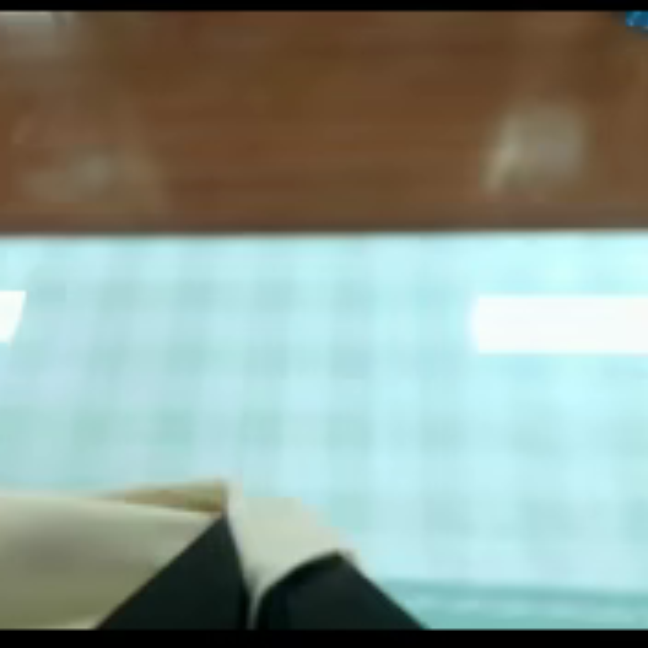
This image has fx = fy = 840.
Input: Let me know the depth of the point at (193, 384). Tell me briefly.
Output: Maybe 77.4 centimetres.
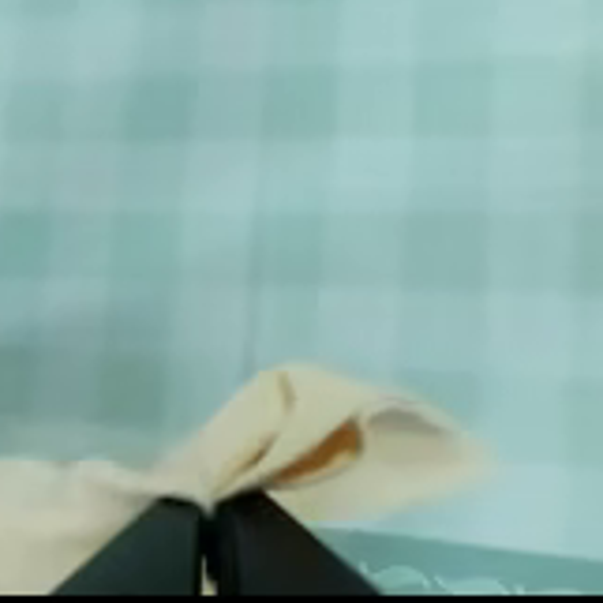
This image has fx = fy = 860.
Input: Let me know the depth of the point at (451, 544). Tell me briefly.
Output: Maybe 40.8 centimetres.
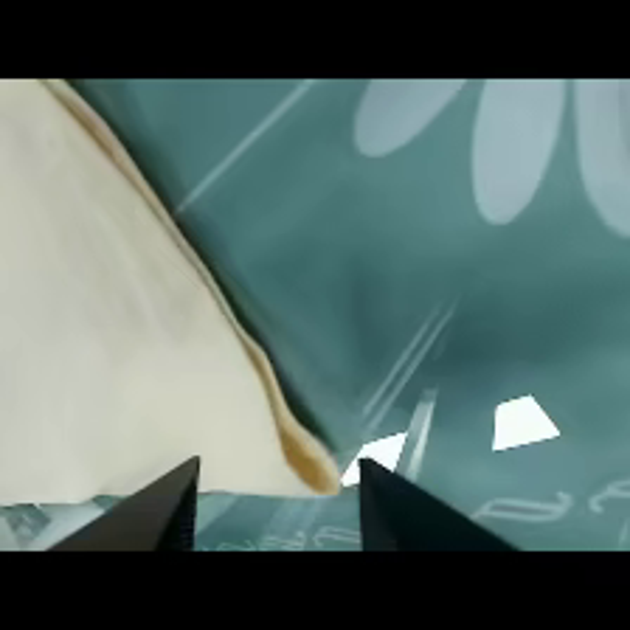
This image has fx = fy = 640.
Input: Let me know the depth of the point at (558, 257). Tell me briefly.
Output: Maybe 13.4 centimetres.
